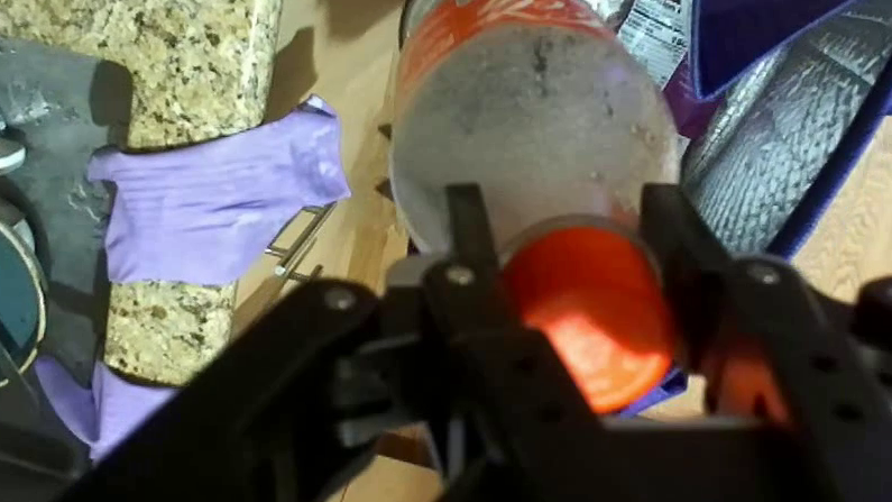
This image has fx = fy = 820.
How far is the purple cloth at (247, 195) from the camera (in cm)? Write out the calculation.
Real span ≈ 18.4 cm
Edges: (107, 232), (343, 171)
Span in pixels = √((343 - 107)² + (232 - 171)²) = 244 px
Depth = focal length × real span / span in pixels = 820 × 18.4 / 244 = 61.8 cm
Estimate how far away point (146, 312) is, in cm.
64.2
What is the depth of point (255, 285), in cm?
74.1
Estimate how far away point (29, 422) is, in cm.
88.4
